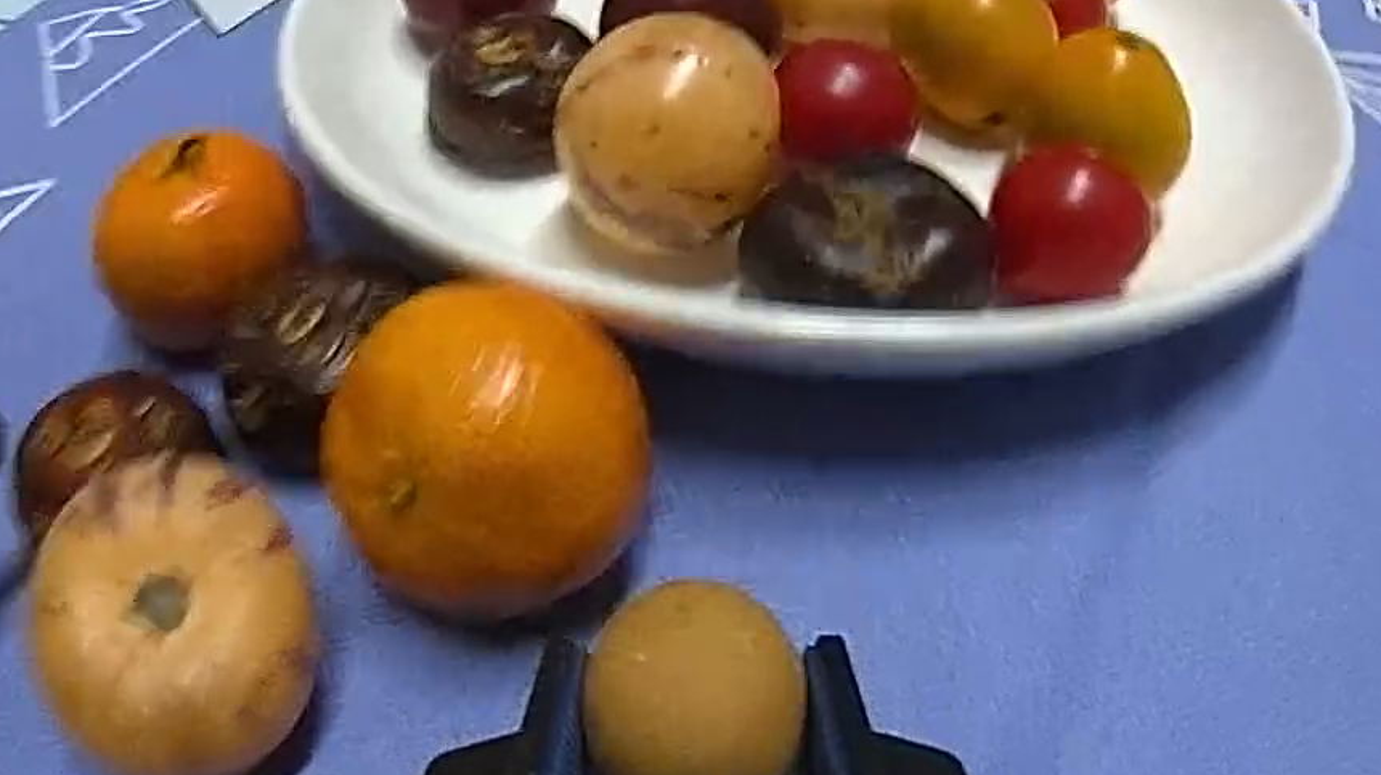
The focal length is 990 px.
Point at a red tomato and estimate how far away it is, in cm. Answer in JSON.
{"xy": [1067, 212], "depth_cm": 15.7}
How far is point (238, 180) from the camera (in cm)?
16.9
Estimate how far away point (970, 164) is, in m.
0.205
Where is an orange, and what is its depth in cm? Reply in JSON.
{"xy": [485, 430], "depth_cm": 12.1}
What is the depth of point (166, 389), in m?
0.155
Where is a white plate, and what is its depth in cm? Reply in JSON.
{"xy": [1262, 183], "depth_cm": 18.3}
